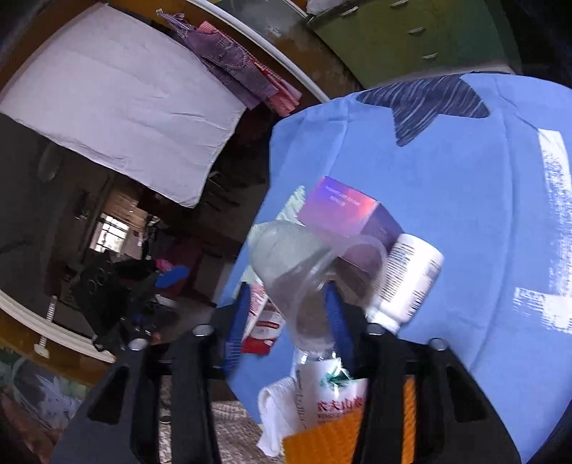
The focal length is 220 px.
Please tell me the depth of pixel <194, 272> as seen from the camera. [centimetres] 158 cm
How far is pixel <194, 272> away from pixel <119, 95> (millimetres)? 1326 mm
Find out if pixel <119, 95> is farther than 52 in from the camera No
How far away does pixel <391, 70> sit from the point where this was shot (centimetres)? 110 cm
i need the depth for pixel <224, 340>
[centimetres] 8 cm
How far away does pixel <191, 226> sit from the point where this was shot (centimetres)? 145 cm
